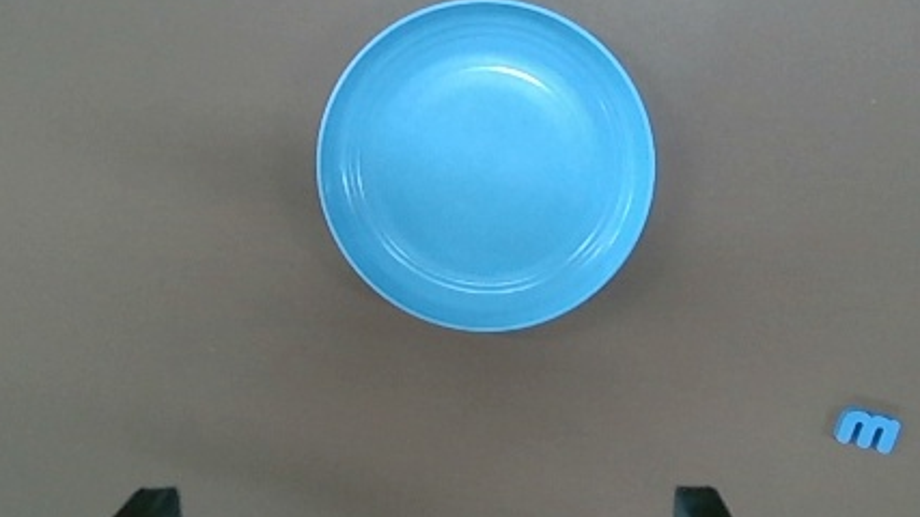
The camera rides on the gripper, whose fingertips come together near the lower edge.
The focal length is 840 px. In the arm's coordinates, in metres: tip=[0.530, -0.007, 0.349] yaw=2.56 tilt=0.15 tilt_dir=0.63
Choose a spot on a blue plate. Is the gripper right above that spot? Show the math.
Blue plate: pixel (488, 138)
Where the gripper would land: (495, 163)
Gap right in the picture: about -0.005 m
Gap up in the picture: about 0.015 m
Picture right, in the arm's axes = (cos(yaw), sin(yaw)) = (cos(2.56), sin(2.56)) = (-0.836, 0.549)
Picture up, in the arm's axes = (-sin(yaw), cos(yaw)) = (-0.549, -0.836)
Move = gap right * picture right + gap up * picture up = -0.005 * (-0.836, 0.549) + 0.015 * (-0.549, -0.836) = (-0.004, -0.015) m
Goal = tip + move = (0.530, -0.007) + (-0.004, -0.015) = (0.526, -0.022) m
Distance to move = sqrt((-0.004)^2 + (-0.015)^2) = 0.016 m
Lined up (within 0.02 m)? 0.016 < 0.02, so yes
